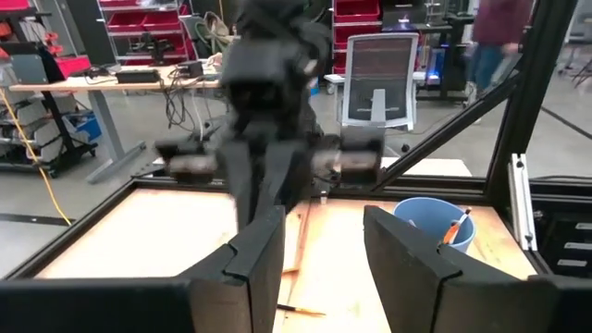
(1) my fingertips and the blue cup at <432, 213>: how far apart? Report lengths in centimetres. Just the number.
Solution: 30.6
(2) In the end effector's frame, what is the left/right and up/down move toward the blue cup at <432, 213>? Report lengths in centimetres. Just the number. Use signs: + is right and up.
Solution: 15.5, -12.2
